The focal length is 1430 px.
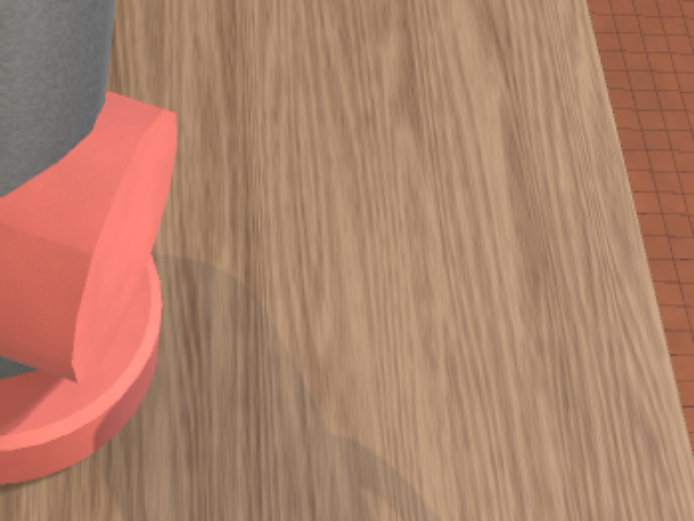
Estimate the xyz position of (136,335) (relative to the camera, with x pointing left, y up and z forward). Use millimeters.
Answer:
(78, -28, 526)

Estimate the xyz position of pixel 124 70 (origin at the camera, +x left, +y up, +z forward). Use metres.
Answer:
(0.101, 0.086, 0.643)

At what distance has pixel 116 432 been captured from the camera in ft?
1.756

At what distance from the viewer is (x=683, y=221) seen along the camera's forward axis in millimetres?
1629

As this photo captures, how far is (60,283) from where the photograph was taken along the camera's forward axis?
1.414 ft

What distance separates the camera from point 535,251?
621mm

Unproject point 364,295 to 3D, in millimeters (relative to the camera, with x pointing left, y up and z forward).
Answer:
(-7, -15, 595)

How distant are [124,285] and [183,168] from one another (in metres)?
0.134

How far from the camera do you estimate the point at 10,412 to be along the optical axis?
50.1cm

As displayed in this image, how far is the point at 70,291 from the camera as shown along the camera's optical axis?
43.1 cm

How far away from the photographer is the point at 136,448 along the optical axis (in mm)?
539

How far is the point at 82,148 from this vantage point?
1.432 ft

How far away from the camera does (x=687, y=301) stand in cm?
156.6
